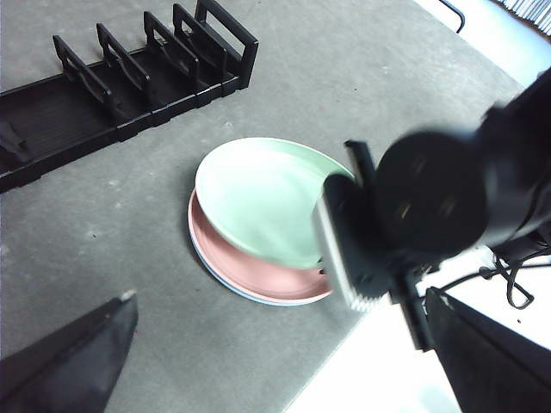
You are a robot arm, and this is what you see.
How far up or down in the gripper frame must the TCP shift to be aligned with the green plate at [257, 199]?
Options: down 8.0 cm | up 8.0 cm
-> down 8.0 cm
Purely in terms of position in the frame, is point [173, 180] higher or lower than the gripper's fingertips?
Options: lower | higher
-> higher
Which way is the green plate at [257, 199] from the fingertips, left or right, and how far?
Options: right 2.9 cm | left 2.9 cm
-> left 2.9 cm
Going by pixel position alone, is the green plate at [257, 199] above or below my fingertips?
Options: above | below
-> above
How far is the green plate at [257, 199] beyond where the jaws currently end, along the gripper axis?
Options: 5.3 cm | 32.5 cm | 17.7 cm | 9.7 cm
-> 32.5 cm
